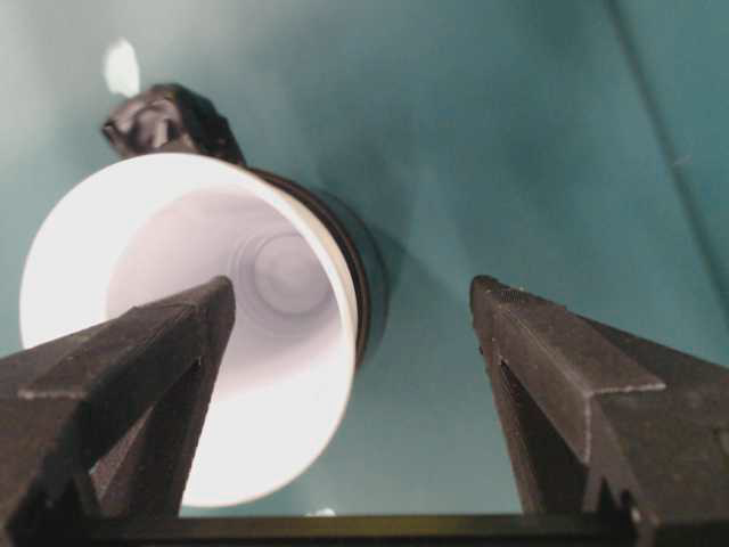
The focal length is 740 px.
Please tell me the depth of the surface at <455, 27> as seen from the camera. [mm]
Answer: 245
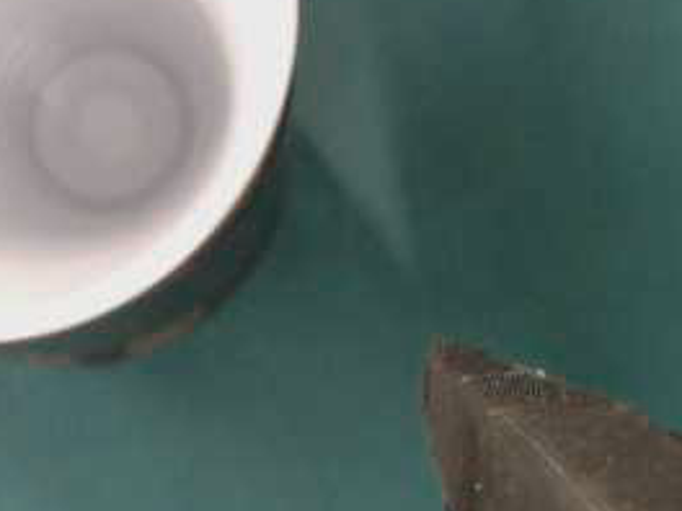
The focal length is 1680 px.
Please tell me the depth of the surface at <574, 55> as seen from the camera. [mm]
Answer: 308
